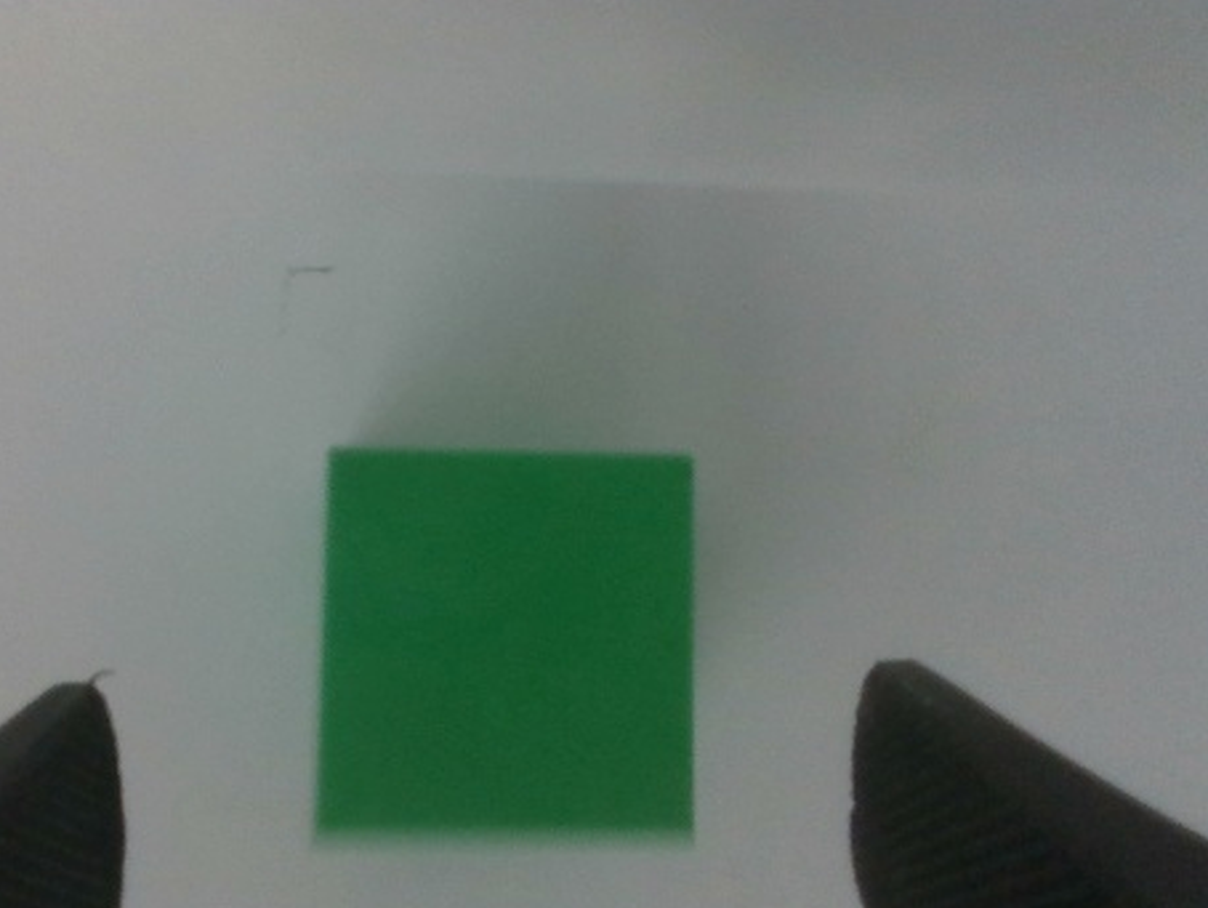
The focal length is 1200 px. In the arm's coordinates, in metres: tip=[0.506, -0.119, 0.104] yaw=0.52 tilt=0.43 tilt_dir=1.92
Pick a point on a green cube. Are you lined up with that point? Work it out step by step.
Green cube: pixel (506, 667)
Spot straight below the gripper: (469, 701)
Gap right in the picture ≈ 0.006 m
Gap up in the picture ≈ 0.004 m
Picture right, in the arm's axes = (cos(yaw), sin(yaw)) = (cos(0.52), sin(0.52)) = (0.868, 0.497)
Picture up, in the arm's axes = (-sin(yaw), cos(yaw)) = (-0.497, 0.868)
Move = gap right * picture right + gap up * picture up = 0.006 * (0.868, 0.497) + 0.004 * (-0.497, 0.868) = (0.003, 0.006) m
New position = tip + move = (0.506, -0.119) + (0.003, 0.006) = (0.509, -0.113) m
Length of the move = sqrt(0.003^2 + 0.006^2) = 0.007 m
Lined up (within 0.02 m)? 0.007 < 0.02, so yes
